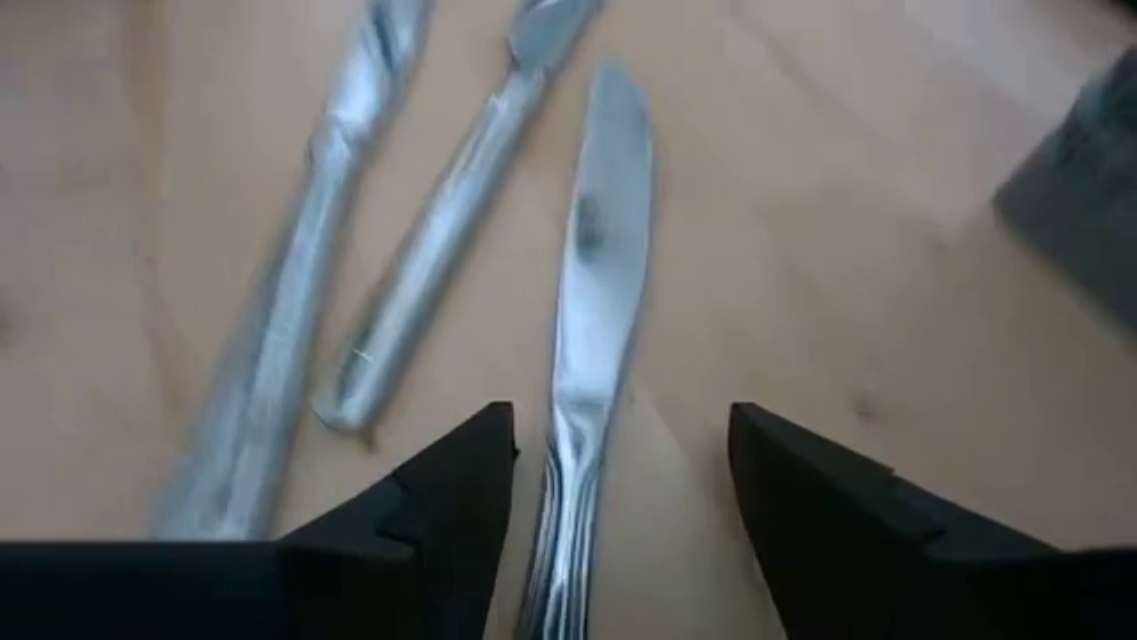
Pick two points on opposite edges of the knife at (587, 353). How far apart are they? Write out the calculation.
Real size ≈ 1.6 cm
Opposite edges: (555, 349), (627, 358)
Size in pixels = √((627 − 555)² + (358 − 349)²) = 73 px
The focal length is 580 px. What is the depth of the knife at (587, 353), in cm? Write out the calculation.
Depth = focal length × real size / size in pixels = 580 × 1.6 / 73 = 12.7 cm
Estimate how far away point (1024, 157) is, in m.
0.15
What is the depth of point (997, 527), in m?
0.06
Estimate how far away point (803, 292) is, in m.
0.13
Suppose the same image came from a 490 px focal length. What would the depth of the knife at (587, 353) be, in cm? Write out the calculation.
Depth = focal length × real size / size in pixels = 490 × 1.6 / 73 = 10.7 cm
